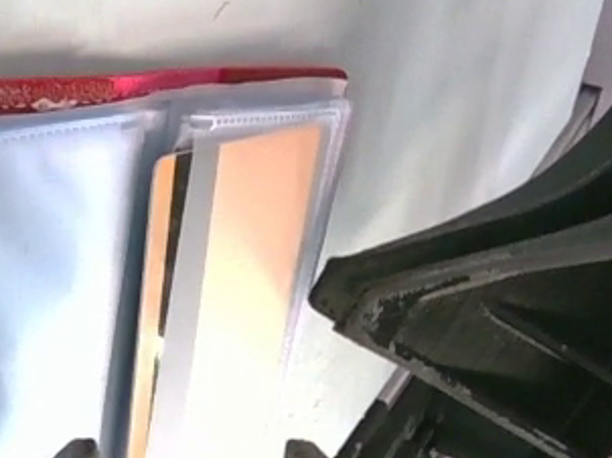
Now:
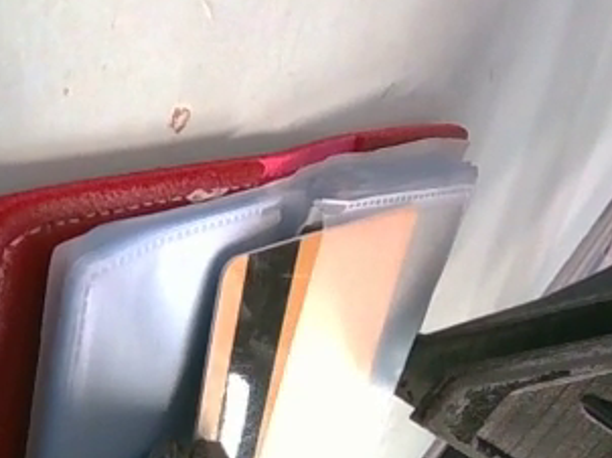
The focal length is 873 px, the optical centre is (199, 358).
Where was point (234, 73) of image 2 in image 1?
out of view
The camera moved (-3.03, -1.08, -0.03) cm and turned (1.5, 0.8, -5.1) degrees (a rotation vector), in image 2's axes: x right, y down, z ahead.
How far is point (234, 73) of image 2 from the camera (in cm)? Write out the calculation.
In image 1: out of view, so can't triangulate
Estimated depth ≈ 12.6 cm
